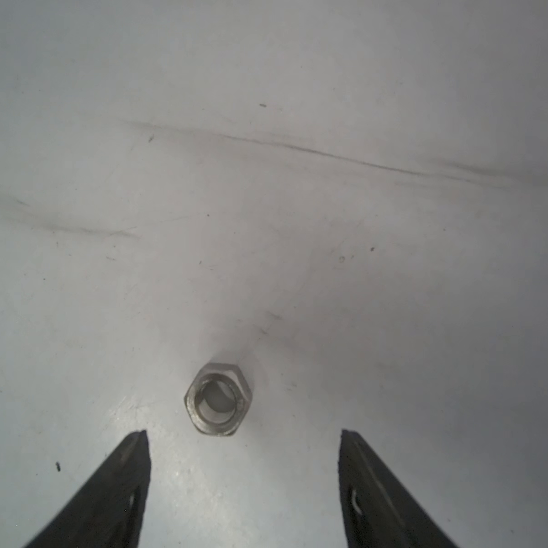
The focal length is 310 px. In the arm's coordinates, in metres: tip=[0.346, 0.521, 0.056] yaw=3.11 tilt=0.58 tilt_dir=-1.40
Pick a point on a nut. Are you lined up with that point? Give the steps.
Nut: at (219, 392)
Spot straight below the gripper: (259, 414)
Error right in the image ≈ -0.016 m
Error up in the image ≈ 0.008 m
Image right, in the arm's axes = (cos(yaw), sin(yaw)) = (cos(3.11), sin(3.11)) = (-1.000, 0.032)
Image up, in the arm's axes = (-sin(yaw), cos(yaw)) = (-0.032, -1.000)
Move = error right × image right + error up × image up = -0.016 × (-1.000, 0.032) + 0.008 × (-0.032, -1.000) = (0.016, -0.009) m
Target = tip + move = (0.346, 0.521) + (0.016, -0.009) = (0.362, 0.512) m
Length of the move = √(0.016² + (-0.009)²) = 0.018 m
Lined up (within 0.02 m)? 0.018 < 0.02, so yes
